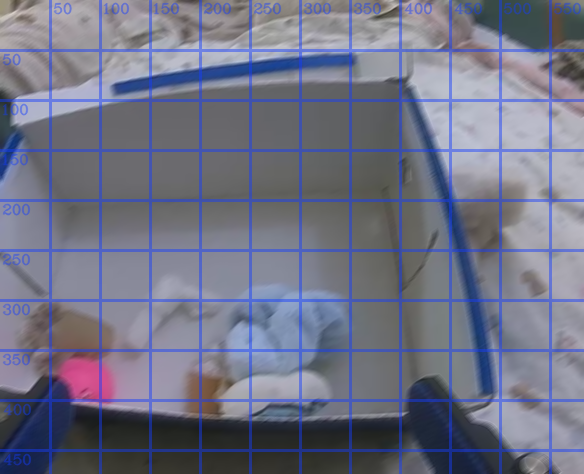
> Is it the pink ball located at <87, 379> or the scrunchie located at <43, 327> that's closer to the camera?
Out of the pink ball located at <87, 379> and the scrunchie located at <43, 327>, closest to the camera is the pink ball.
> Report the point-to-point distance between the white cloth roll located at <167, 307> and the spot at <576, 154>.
In the real scene, the white cloth roll located at <167, 307> and the spot at <576, 154> are separated by 64.6cm, point to point.
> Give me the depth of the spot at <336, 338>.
The image puts the spot at <336, 338> at a depth of 26.0cm.
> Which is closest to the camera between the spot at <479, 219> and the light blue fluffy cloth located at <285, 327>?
Depth-wise, of the spot at <479, 219> and the light blue fluffy cloth located at <285, 327>, the nearer is the light blue fluffy cloth located at <285, 327>.
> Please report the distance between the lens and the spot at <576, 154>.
The spot at <576, 154> has a depth from the camera of 53.4cm.
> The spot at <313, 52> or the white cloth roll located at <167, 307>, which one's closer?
When the white cloth roll located at <167, 307> and the spot at <313, 52> are compared by distance to the camera, the closer is the white cloth roll located at <167, 307>.
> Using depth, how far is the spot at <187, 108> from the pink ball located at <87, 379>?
The spot at <187, 108> and the pink ball located at <87, 379> sit about 22.1cm from each other.
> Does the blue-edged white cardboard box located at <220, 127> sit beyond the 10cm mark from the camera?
Yes
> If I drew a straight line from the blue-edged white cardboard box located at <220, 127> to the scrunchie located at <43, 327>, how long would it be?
The direct distance between the blue-edged white cardboard box located at <220, 127> and the scrunchie located at <43, 327> works out to 22.8cm.
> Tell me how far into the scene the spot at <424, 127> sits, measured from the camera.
The range from the camera to the spot at <424, 127> is 25.6cm.
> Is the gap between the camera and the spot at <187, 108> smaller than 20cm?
No
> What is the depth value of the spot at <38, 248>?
The spot at <38, 248> is at a depth of 32.1cm.
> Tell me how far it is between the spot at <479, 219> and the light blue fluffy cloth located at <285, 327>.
The light blue fluffy cloth located at <285, 327> lies at a distance from the spot at <479, 219> of about 21.7cm.
